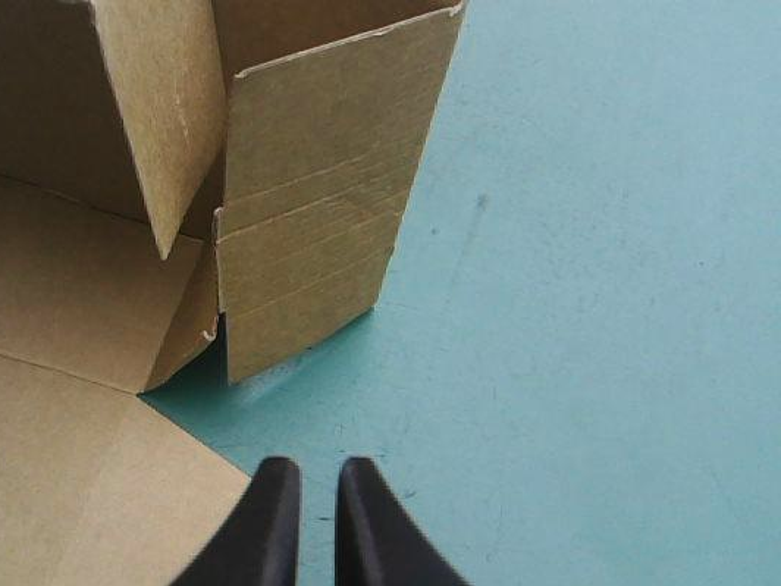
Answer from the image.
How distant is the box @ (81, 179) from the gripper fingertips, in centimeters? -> Around 31.4 cm to the box @ (81, 179).
